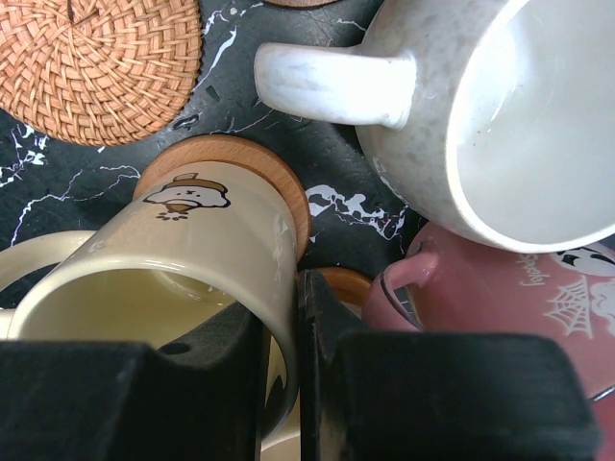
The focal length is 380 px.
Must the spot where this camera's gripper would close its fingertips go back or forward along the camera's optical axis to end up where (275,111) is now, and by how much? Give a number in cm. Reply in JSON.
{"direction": "forward", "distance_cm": 2.7}

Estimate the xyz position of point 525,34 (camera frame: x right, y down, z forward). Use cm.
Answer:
(8.6, -7.9, 14.8)

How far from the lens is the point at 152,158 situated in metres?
0.182

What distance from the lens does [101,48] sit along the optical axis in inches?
6.07

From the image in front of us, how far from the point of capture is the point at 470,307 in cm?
13.9

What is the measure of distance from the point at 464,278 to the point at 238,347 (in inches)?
4.28

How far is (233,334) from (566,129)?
141 millimetres

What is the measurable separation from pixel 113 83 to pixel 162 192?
64 mm

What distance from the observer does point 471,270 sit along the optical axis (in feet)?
0.491

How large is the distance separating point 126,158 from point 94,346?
0.169 meters

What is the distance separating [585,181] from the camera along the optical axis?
0.124 meters

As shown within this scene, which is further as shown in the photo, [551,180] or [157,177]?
[157,177]

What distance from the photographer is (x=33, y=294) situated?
9.4 centimetres

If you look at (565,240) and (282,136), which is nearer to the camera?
(565,240)

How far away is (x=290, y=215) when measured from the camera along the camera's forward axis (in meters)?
0.179

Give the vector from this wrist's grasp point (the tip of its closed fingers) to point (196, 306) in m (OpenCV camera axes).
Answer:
(-0.046, 0.018, 0.032)

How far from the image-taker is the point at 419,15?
0.099 meters

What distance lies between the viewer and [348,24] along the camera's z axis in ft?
0.532

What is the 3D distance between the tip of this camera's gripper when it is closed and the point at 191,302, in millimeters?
60

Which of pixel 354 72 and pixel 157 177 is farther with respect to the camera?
pixel 157 177

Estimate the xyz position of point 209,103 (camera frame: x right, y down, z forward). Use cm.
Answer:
(-4.5, -6.0, 17.2)

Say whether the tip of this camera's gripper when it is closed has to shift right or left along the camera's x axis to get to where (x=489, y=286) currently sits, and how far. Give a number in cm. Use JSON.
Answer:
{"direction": "right", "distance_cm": 7.5}

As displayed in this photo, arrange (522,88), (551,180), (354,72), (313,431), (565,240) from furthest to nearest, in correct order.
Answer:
1. (522,88)
2. (551,180)
3. (565,240)
4. (354,72)
5. (313,431)

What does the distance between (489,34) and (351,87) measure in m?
0.032

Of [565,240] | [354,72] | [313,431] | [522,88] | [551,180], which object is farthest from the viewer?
[522,88]

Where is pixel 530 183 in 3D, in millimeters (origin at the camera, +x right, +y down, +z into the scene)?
(84, -19, 141)

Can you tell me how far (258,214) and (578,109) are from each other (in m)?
0.123
